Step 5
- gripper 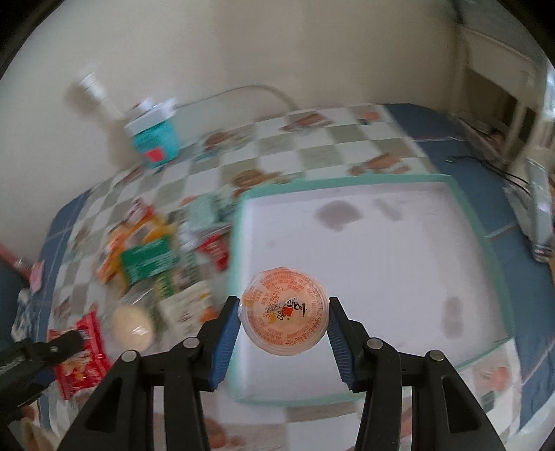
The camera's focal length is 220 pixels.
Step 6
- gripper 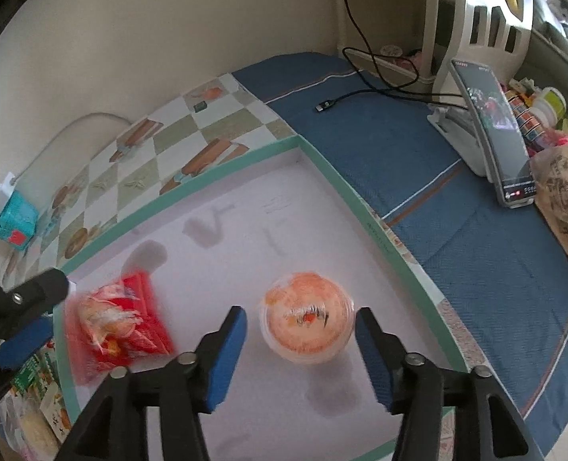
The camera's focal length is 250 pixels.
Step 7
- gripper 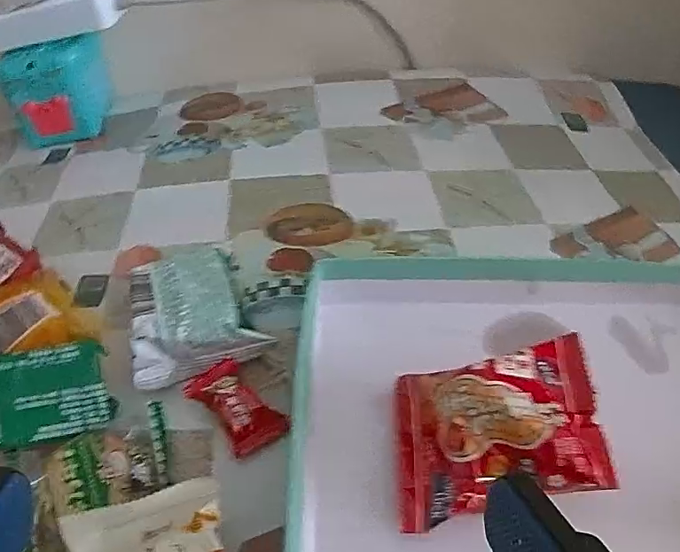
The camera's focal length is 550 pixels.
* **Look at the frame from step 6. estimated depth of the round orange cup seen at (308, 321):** 11 cm
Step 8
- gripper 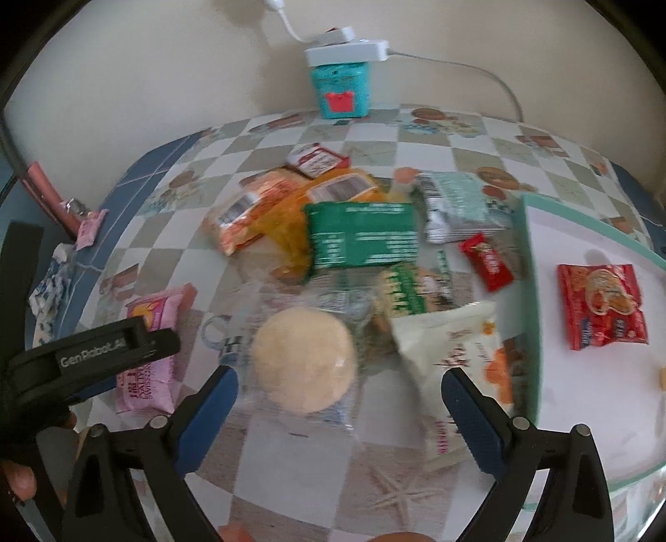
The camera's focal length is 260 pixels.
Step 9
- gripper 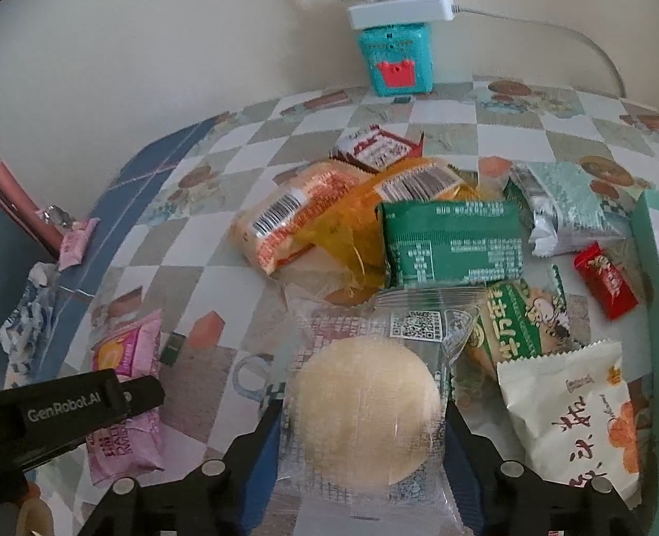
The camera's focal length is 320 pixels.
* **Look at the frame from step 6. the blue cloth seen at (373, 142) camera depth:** 23 cm
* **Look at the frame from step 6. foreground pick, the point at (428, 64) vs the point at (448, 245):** the point at (448, 245)
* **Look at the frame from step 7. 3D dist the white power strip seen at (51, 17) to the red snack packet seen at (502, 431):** 40 cm
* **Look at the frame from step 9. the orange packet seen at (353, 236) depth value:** 16 cm
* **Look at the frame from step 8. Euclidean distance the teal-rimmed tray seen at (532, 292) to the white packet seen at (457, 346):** 7 cm
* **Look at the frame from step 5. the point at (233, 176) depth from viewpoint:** 34 cm
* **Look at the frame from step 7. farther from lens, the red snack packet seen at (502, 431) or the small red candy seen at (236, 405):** the small red candy
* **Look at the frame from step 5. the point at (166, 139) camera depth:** 39 cm
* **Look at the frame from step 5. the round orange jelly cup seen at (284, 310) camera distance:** 11 cm
